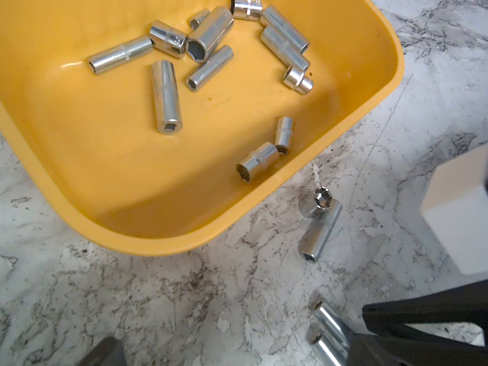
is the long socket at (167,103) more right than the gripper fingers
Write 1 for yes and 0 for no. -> 0
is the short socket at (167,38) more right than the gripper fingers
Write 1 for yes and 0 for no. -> 0
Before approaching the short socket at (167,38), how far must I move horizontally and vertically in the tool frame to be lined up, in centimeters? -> 4.5cm left, 7.6cm up.
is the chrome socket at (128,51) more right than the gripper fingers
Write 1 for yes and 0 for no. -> 0
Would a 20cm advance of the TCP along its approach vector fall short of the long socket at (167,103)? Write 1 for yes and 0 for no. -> 0
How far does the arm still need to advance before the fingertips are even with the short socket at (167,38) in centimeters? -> 16.8cm.
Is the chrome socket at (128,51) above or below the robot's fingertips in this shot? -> Above.
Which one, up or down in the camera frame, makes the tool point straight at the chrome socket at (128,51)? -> Up.
